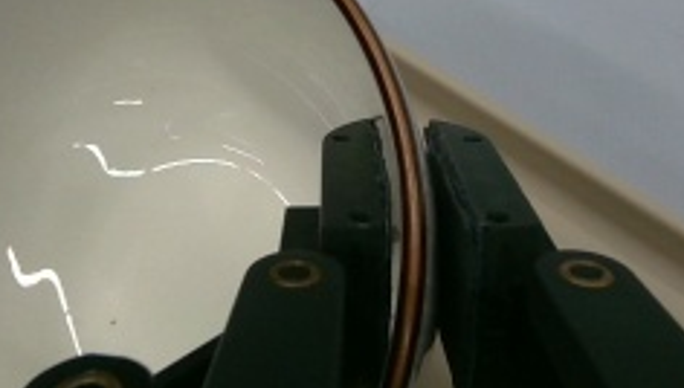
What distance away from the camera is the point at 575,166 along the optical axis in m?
0.13

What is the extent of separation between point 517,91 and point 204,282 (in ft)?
0.28

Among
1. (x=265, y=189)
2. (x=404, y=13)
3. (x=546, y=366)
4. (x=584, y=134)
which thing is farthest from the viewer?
(x=404, y=13)

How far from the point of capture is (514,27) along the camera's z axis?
0.16 meters

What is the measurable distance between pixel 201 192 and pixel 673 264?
9.6 centimetres

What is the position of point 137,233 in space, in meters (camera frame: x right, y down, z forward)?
(-0.041, 0.008, 0.127)

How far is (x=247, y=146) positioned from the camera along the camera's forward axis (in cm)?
11.8

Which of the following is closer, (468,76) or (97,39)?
(97,39)

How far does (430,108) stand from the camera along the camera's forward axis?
0.495 feet

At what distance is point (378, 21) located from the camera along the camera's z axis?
0.17m

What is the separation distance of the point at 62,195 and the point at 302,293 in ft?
0.25

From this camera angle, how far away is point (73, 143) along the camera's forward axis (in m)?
0.12

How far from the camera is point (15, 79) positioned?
100 mm

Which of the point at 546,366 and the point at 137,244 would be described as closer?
the point at 546,366

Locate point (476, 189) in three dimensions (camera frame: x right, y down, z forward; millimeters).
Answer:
(17, -1, 80)

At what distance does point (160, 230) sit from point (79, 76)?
3.5 cm

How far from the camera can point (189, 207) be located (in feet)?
0.41

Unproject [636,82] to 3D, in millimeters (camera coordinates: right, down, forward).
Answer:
(71, -27, 148)

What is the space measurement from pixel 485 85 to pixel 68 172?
0.10 meters

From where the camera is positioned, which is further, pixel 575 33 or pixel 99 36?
pixel 575 33

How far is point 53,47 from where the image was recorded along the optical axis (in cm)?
9.9

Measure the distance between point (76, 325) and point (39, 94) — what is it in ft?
0.15

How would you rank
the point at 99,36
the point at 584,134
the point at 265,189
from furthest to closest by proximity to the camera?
the point at 584,134, the point at 265,189, the point at 99,36
